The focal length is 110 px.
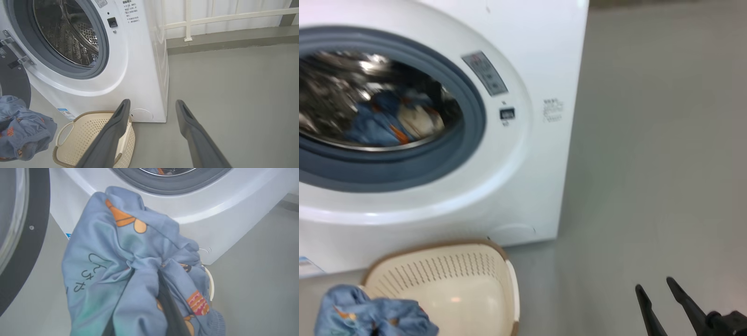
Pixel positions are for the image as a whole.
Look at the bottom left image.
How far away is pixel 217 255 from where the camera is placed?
439 millimetres

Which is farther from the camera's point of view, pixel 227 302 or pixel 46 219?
pixel 227 302

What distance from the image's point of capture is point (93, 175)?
0.240 metres

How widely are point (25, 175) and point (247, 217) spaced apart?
0.455 m

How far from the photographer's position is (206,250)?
418mm

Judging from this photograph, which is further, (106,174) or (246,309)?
(246,309)

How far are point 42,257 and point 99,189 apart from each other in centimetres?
41.0

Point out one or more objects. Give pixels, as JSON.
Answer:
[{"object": "clothes", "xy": [105, 261]}]

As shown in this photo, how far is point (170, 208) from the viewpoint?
30.5cm

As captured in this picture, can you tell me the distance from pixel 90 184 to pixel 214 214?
0.309 metres

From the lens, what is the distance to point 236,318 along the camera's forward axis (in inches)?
14.84

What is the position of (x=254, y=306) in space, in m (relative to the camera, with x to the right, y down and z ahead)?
(0.390, 0.212, 0.403)

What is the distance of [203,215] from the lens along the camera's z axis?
30.3 centimetres

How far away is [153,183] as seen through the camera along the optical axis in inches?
10.21

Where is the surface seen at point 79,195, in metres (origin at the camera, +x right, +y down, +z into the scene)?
(-0.164, -0.128, 0.267)

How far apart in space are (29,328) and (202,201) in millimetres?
613

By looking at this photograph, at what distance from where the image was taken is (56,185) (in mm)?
245

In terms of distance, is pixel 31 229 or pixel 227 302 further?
pixel 227 302
